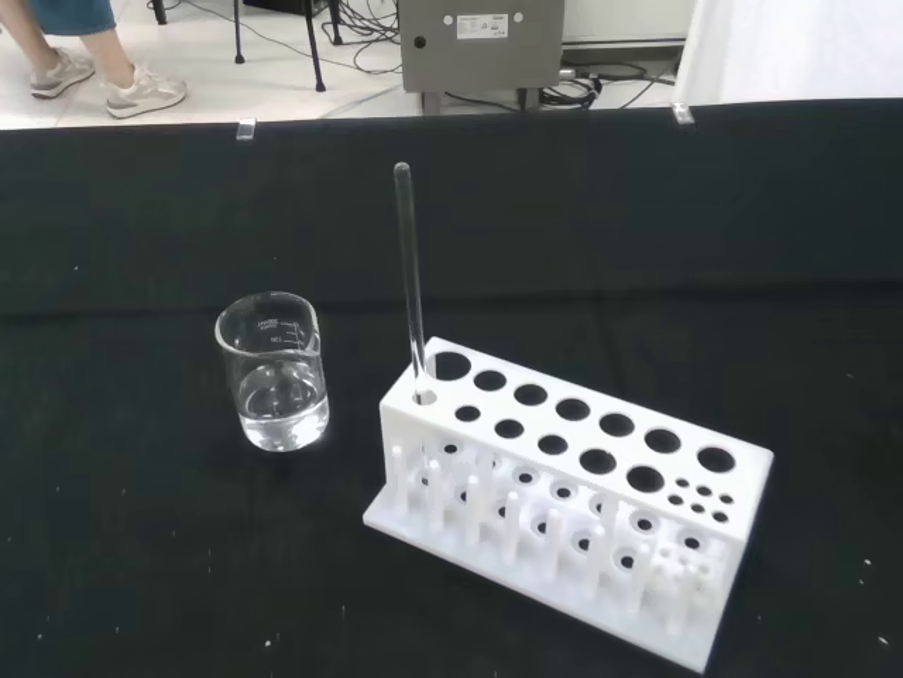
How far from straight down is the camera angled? approximately 48°
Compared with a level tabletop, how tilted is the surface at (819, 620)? approximately 0°
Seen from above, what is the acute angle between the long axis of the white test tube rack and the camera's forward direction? approximately 62°
